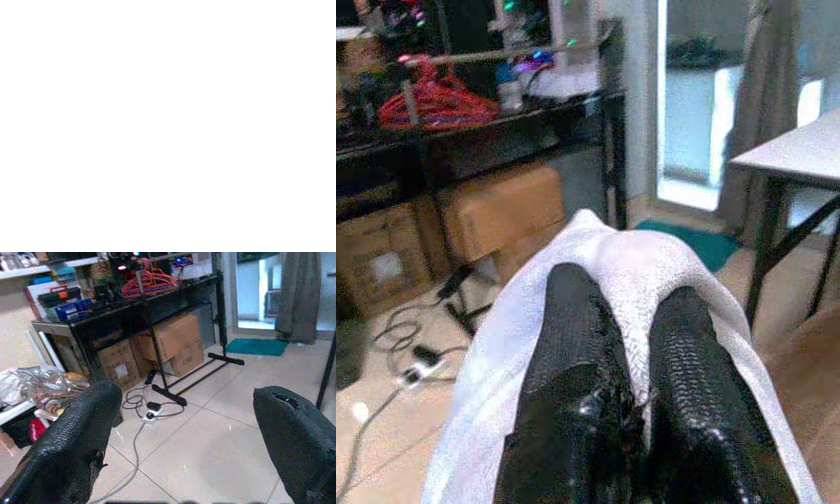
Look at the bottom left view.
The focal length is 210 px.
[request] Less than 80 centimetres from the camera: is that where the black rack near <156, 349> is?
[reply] No.
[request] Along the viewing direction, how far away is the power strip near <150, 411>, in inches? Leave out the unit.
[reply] 51.6
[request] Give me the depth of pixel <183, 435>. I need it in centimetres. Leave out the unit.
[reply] 116.7
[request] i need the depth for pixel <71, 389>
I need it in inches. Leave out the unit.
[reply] 44.3
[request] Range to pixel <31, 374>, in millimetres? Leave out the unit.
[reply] 1155
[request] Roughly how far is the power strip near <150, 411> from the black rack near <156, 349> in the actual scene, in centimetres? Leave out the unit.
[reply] 38.6
